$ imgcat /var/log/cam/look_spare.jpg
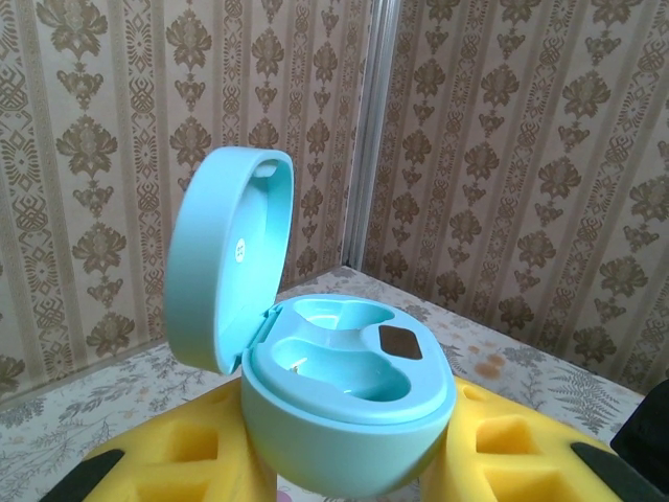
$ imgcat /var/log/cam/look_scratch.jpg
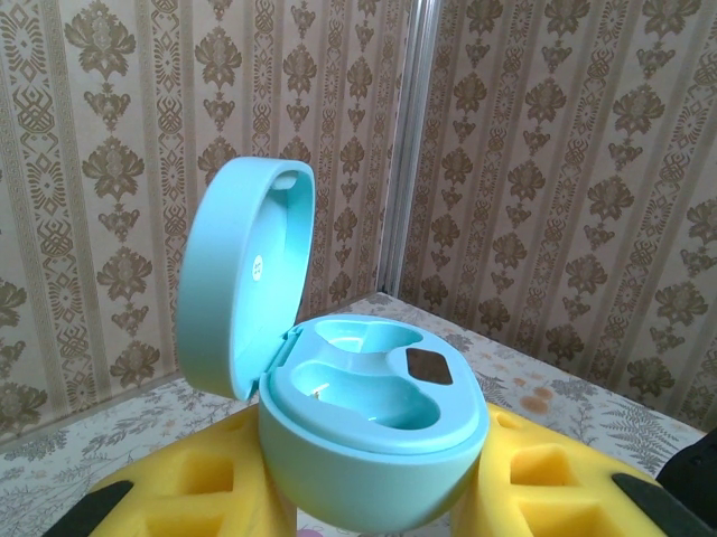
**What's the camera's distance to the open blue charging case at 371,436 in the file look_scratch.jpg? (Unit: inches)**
Roughly 2.4 inches from the viewpoint.

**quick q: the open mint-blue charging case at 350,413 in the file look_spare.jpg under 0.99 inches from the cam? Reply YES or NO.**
NO

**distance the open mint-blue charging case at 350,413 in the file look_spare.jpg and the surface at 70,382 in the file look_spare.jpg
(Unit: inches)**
Around 24.1 inches, point to point.

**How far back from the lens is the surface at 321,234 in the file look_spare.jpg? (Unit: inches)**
The camera is 36.4 inches from the surface at 321,234 in the file look_spare.jpg.

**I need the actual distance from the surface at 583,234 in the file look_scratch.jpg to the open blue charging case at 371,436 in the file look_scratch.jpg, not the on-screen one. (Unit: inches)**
It comes to 30.7 inches.

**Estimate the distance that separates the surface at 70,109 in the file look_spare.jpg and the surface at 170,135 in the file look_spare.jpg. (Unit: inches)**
I get 5.1 inches.

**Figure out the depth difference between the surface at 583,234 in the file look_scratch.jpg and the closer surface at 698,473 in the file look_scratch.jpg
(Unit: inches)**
My estimate is 21.6 inches.

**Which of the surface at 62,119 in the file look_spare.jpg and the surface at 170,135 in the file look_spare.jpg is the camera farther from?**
That would be the surface at 170,135 in the file look_spare.jpg.

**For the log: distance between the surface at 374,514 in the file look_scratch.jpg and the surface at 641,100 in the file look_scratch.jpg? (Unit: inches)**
The distance is about 30.4 inches.

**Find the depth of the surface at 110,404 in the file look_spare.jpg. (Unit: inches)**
Its depth is about 19.8 inches.

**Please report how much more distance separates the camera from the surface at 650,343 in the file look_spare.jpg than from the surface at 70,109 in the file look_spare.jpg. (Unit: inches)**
7.9 inches behind.

